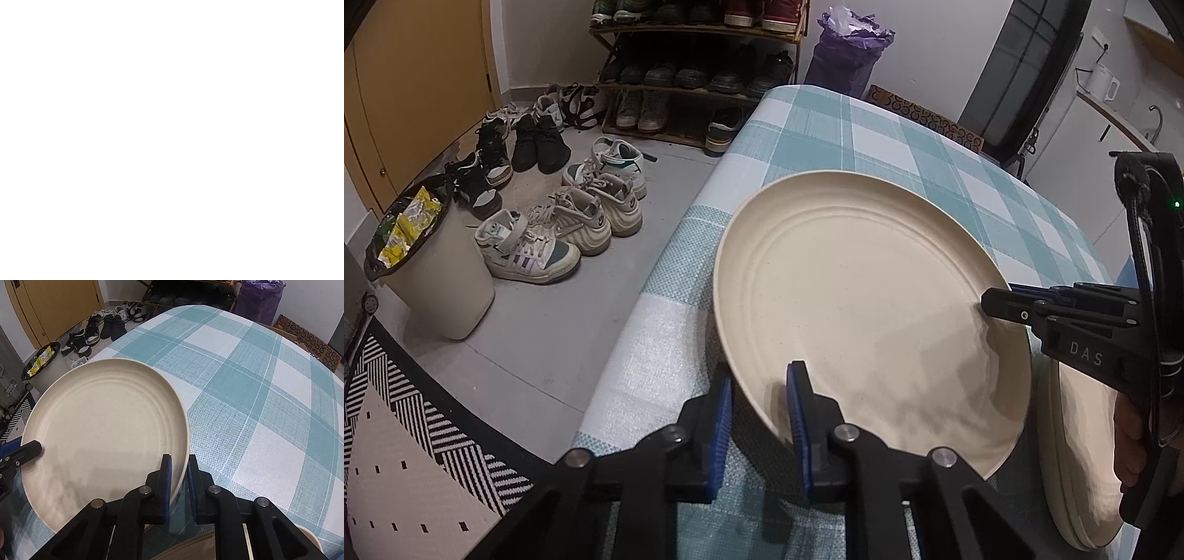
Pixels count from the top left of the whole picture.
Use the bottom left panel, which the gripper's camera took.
What's the depth to the point at <62, 414>? Reply in plain English. Answer: About 6.5 inches from the camera.
distance from camera to the point at <175, 474>? Reply in plain English. Answer: Roughly 4.7 inches from the viewpoint.
Determine the distance from the point at <215, 440> to the point at <80, 418>. Reply in plain English. Answer: 6.0 inches or so.
